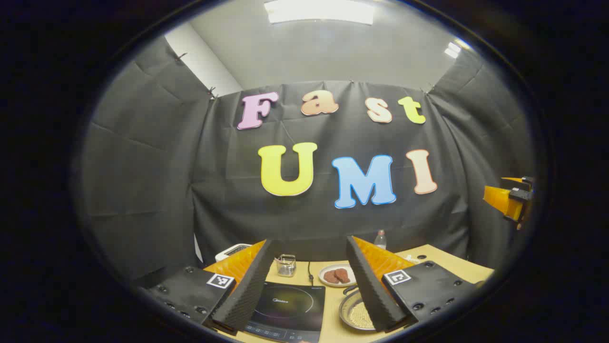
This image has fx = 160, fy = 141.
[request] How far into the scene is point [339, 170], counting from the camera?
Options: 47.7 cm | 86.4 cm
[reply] 86.4 cm
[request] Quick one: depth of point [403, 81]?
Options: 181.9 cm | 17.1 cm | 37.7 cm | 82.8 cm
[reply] 181.9 cm
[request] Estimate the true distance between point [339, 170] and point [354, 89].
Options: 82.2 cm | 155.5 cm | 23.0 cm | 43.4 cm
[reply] 82.2 cm
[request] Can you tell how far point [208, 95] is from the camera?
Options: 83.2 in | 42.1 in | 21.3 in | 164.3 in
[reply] 42.1 in
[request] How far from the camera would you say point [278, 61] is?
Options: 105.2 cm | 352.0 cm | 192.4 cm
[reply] 192.4 cm
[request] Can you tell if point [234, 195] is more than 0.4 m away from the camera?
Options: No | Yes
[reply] Yes
